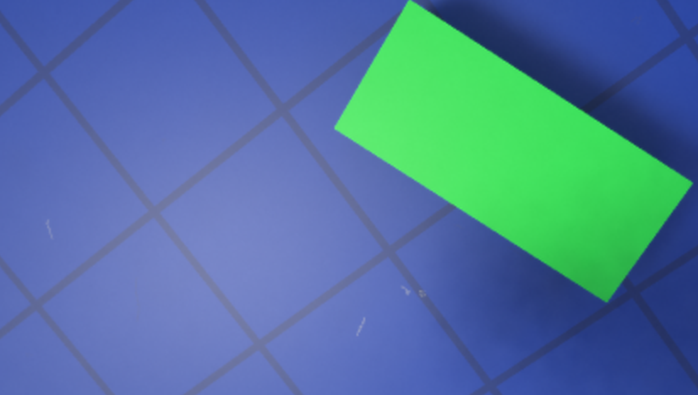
<question>How far do you reckon the surface at 73,330 is from the block seen at 511,152?
A: 15.8 centimeters
B: 29.5 centimeters</question>
<answer>A</answer>
<question>Let me know the depth of the block seen at 511,152.
A: 17.2 centimeters
B: 36.8 centimeters
C: 78.4 centimeters
D: 8.1 centimeters</question>
<answer>A</answer>
<question>how far away is the surface at 73,330 from the camera in this shot
A: 23.9 centimeters
B: 104.4 centimeters
C: 49.9 centimeters</question>
<answer>A</answer>
<question>Could you estimate how far the surface at 196,255 is from the camera?
A: 13.2 centimeters
B: 22.4 centimeters</question>
<answer>B</answer>
<question>Find out if the surface at 349,355 is farther than 50 centimeters from the camera
A: Yes
B: No</question>
<answer>B</answer>
<question>Report the depth value at the surface at 232,348.
A: 47.0 centimeters
B: 5.2 centimeters
C: 10.9 centimeters
D: 22.6 centimeters</question>
<answer>D</answer>
<question>So how far is the surface at 349,355 from the surface at 196,255?
A: 8.3 centimeters
B: 4.0 centimeters
C: 5.8 centimeters
D: 2.8 centimeters</question>
<answer>C</answer>
